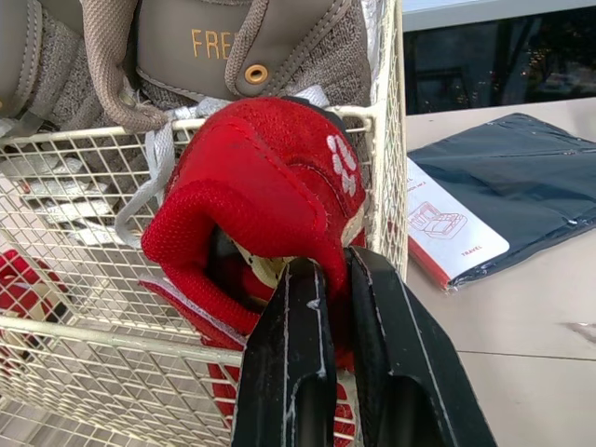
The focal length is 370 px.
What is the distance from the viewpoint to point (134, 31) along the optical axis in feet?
0.42

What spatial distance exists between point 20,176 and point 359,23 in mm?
193

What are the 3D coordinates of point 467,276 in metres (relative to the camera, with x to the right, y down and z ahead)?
(0.123, 0.036, 0.263)

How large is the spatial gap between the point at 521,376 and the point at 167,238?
0.739 ft

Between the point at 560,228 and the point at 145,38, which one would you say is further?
the point at 560,228

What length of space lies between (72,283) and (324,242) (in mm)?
273

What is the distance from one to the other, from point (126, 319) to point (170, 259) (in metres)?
0.24

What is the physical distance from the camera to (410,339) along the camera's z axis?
6.3 centimetres

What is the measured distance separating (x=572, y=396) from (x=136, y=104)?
0.26 m

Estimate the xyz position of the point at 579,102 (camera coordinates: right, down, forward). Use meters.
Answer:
(0.327, -0.143, 0.416)

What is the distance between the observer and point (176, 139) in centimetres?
14.2

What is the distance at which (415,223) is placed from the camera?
305 millimetres

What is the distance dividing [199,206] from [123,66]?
88mm

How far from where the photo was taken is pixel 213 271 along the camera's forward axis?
0.320 ft

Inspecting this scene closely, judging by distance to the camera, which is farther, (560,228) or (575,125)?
(575,125)

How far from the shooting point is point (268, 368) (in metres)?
0.06

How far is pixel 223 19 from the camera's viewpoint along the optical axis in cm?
12.2

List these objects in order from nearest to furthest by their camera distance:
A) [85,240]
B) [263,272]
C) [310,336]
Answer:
[310,336] → [263,272] → [85,240]

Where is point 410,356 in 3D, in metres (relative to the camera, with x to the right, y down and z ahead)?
(0.019, 0.022, 0.060)

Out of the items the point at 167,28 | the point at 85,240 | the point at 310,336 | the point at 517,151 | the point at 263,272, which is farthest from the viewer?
the point at 517,151

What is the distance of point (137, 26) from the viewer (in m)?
0.13

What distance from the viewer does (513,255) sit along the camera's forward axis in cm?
26.6

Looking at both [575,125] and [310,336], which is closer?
[310,336]
